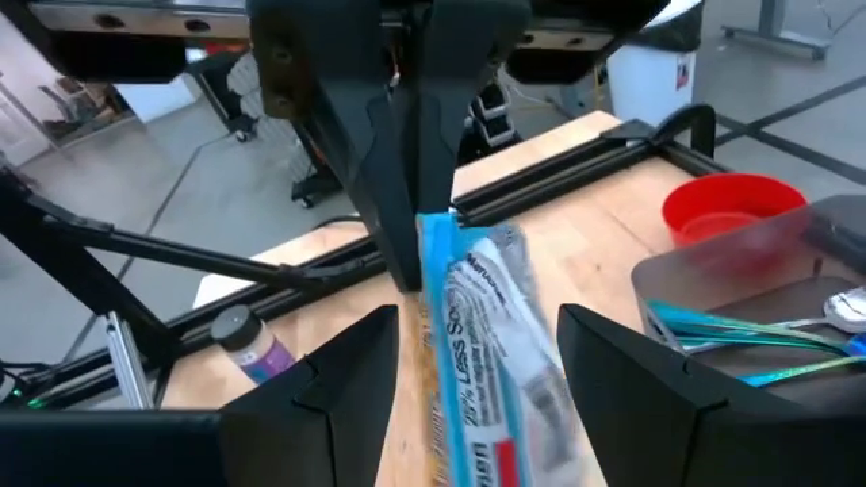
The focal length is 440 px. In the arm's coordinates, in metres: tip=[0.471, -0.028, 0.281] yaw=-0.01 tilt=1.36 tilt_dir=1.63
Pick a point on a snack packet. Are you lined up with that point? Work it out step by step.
Snack packet: pixel (509, 418)
Going straight down, the gripper lands at: (484, 336)
Offset right in the image ~ 0.000 m
Offset up in the image ~ -0.011 m
Image right, in the arm's axes = (cos(yaw), sin(yaw)) = (cos(-0.01), sin(-0.01)) = (1.000, -0.010)
Image up, in the arm's axes = (-sin(yaw), cos(yaw)) = (0.010, 1.000)
Move = offset right * image right + offset up * image up = 0.000 * (1.000, -0.010) + (-0.011) * (0.010, 1.000) = (0.000, -0.011) m
New position = tip + move = (0.471, -0.028) + (0.000, -0.011) = (0.471, -0.039) m
Distance to move = sqrt(0.000**2 + (-0.011)**2) = 0.011 m
Lined up (within 0.02 m)? 0.011 < 0.02, so yes
